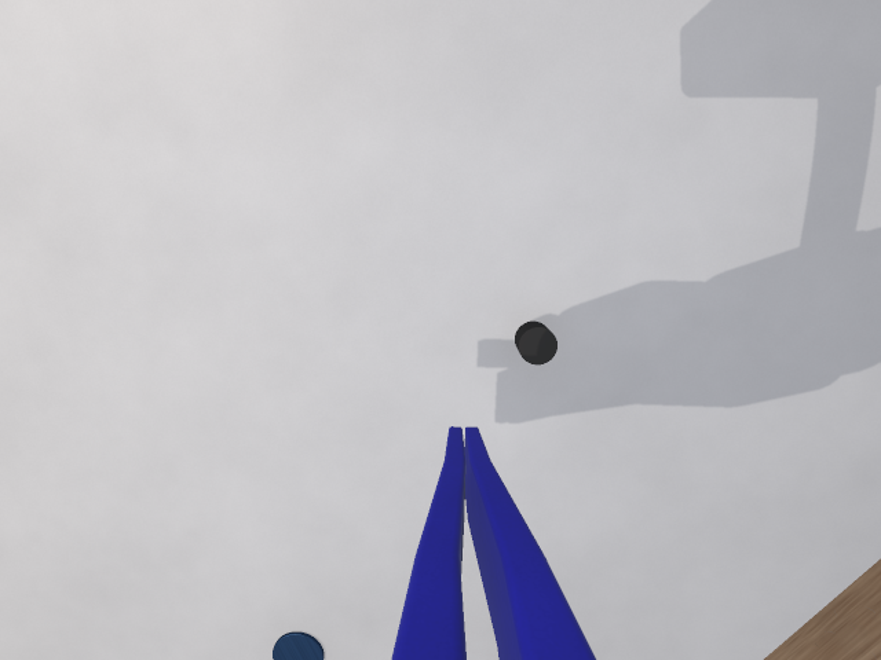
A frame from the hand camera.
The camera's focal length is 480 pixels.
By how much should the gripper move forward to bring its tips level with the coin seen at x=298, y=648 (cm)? 4.0cm
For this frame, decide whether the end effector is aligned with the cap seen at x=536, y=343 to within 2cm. no
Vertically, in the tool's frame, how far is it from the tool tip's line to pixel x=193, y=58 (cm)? 14.7cm up
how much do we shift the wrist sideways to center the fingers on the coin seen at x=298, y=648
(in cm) 7.9cm to the left
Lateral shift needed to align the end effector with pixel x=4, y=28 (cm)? 18.2cm to the left
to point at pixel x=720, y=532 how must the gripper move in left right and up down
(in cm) 12.1cm to the right; 5.7cm down
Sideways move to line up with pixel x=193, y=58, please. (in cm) 10.7cm to the left
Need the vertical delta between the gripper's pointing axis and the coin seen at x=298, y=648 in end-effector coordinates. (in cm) 12.5cm down
